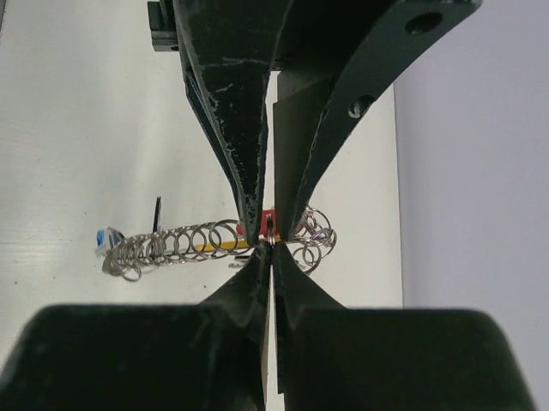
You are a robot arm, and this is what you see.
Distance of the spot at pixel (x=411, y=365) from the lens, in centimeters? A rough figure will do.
I'd estimate 3 centimeters.

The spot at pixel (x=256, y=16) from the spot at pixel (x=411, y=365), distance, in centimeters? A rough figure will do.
It's about 7 centimeters.

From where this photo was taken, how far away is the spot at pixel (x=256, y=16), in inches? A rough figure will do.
It's 3 inches away.

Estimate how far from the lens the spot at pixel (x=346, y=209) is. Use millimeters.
Estimated at 619 millimeters.

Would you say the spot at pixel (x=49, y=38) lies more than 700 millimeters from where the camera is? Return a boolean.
False

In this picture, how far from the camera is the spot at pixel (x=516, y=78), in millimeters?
Estimated at 617 millimeters.

